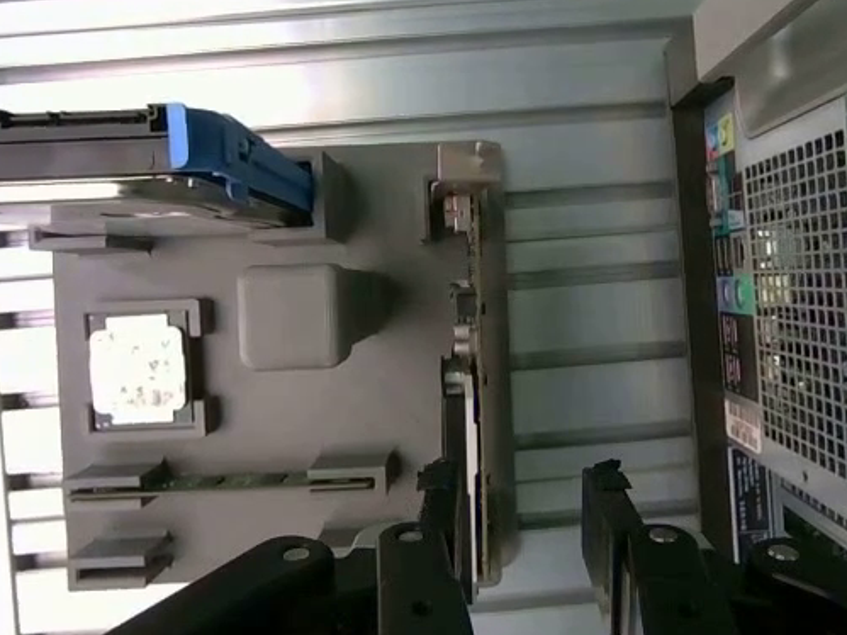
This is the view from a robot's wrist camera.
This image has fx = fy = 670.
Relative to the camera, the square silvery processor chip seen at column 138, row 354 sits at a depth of 30.5 centimetres.
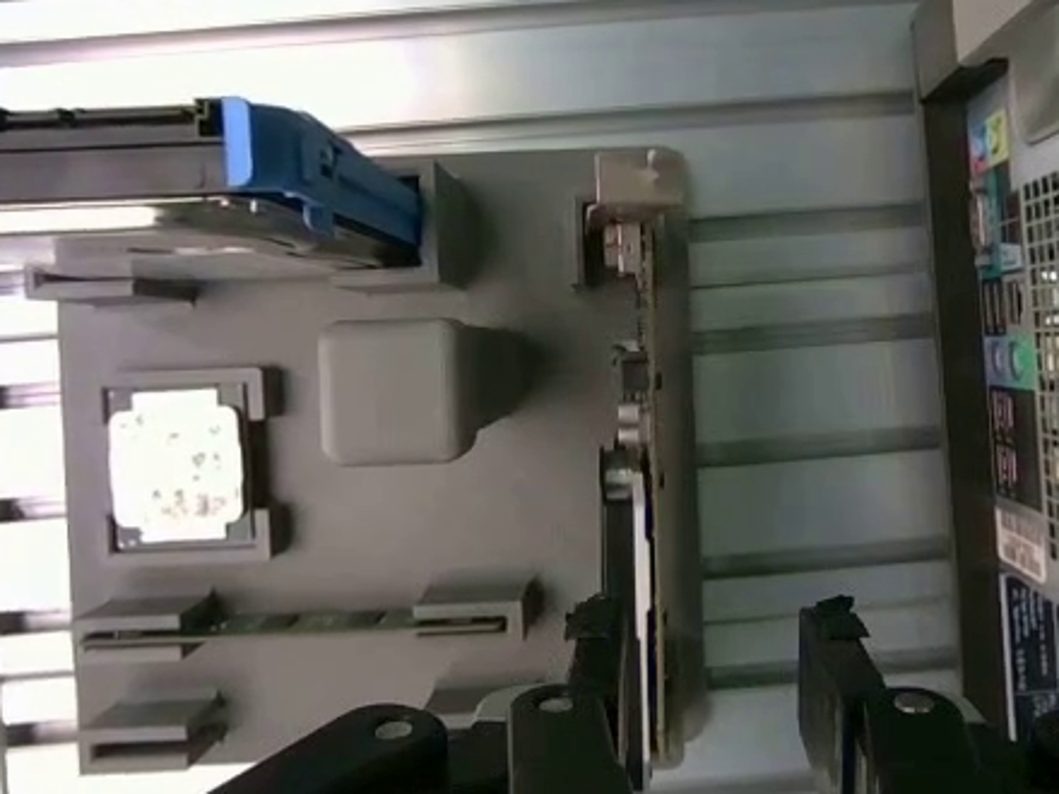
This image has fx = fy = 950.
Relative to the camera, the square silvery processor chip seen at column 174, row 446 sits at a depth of 31.0 centimetres.
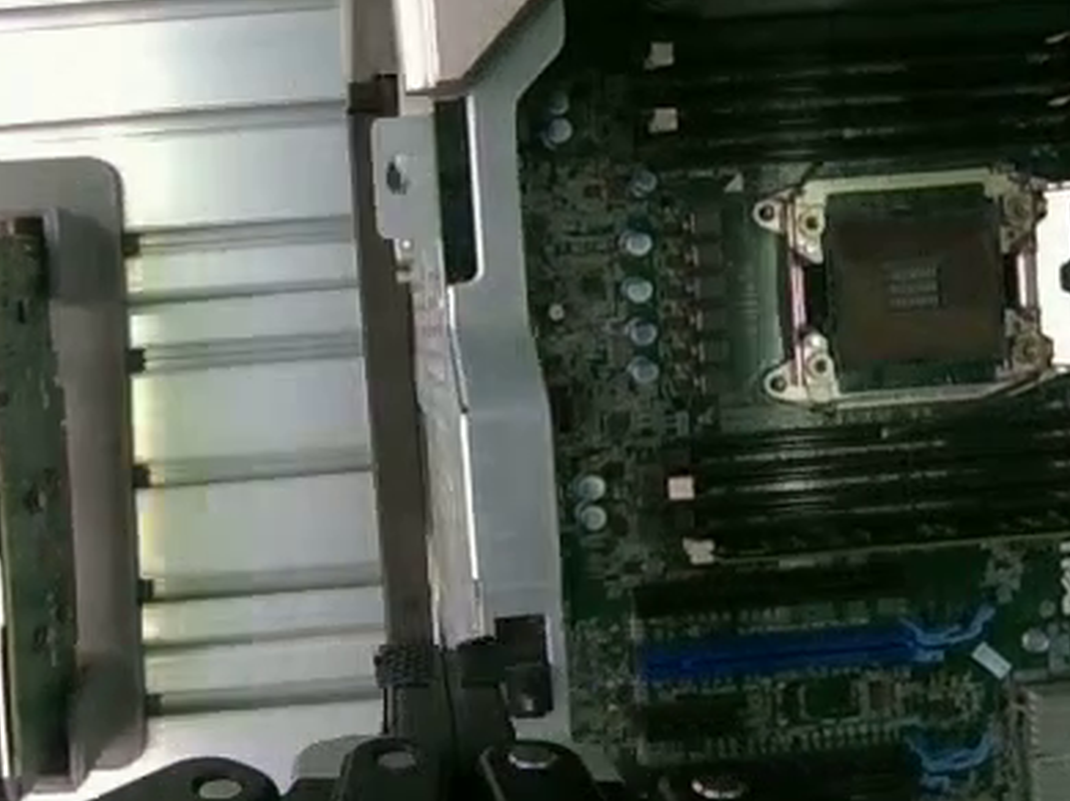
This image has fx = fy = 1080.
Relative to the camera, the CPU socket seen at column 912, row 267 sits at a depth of 35.3 centimetres.
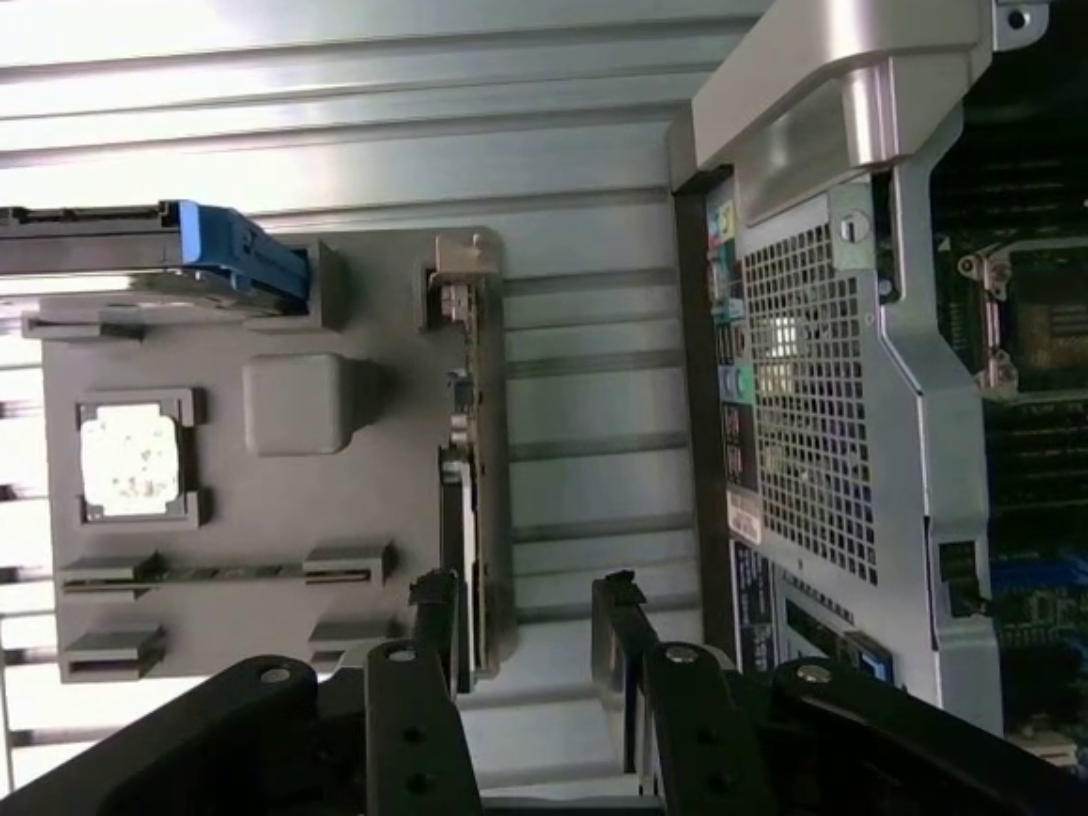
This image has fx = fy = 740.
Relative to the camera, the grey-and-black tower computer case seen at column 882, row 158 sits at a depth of 19.6 centimetres.
